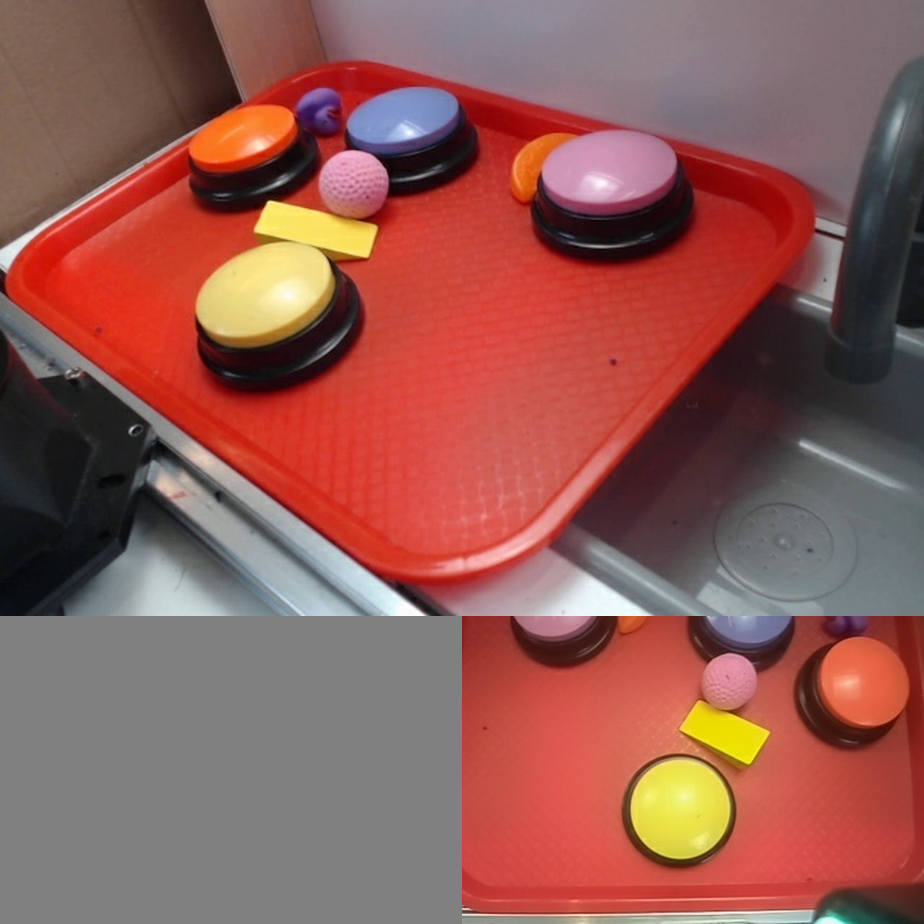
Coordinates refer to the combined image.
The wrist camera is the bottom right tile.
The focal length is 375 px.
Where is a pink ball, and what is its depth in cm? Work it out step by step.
Position in the image: (728, 682)
Endpoints: (701, 682), (757, 682)
Apparent size = 757 - 701 = 56 px
Physical size: about 4.1 cm
Depth = focal length * physical size / apparent size = 375 * 4.1 / 56 = 27.5 cm
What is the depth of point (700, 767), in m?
0.269
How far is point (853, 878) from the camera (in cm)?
29.6
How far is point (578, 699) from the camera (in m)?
0.304
